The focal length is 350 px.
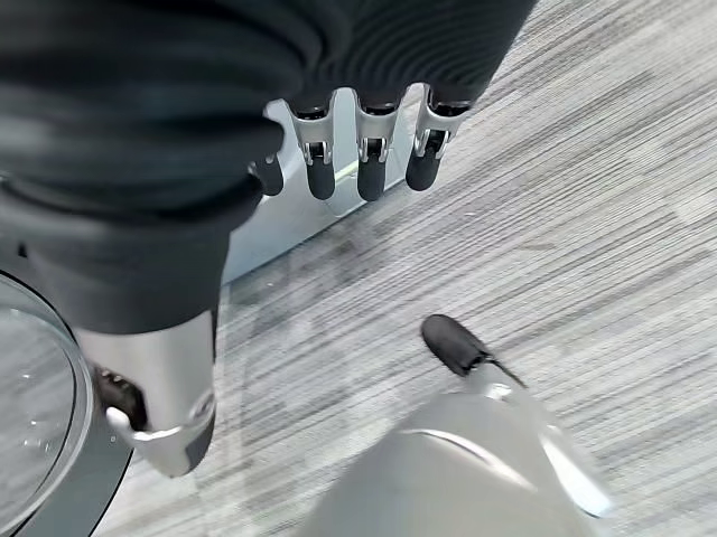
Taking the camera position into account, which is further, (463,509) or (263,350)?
(263,350)

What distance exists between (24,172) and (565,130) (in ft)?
2.40

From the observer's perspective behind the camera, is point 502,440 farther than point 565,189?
No

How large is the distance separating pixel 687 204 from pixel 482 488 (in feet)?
2.15

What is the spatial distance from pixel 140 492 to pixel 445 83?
0.97 metres

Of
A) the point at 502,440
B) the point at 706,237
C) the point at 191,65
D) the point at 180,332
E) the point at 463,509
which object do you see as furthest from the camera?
the point at 706,237

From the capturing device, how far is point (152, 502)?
0.76 metres

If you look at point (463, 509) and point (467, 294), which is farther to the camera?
point (467, 294)

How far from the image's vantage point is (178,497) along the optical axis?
739mm

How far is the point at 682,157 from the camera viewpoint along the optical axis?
53.5cm

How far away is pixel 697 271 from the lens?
51.8cm

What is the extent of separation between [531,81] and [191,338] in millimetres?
761

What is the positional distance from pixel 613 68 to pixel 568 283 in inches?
14.69

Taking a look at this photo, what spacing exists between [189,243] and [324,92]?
0.05 meters

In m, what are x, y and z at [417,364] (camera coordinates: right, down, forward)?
(0.136, 0.137, 0.611)

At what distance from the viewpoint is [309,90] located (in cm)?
7.8

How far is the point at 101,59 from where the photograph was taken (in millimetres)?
42

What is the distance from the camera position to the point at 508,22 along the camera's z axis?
72 millimetres

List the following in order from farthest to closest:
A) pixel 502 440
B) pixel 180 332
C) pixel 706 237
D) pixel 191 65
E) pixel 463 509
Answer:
pixel 706 237, pixel 502 440, pixel 463 509, pixel 180 332, pixel 191 65

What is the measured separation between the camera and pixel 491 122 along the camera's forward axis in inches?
24.91

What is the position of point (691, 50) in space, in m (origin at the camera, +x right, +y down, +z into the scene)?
(0.573, -0.383, 0.548)

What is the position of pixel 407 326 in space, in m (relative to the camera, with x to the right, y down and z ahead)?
(0.121, 0.072, 0.626)

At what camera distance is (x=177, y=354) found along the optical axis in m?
0.07
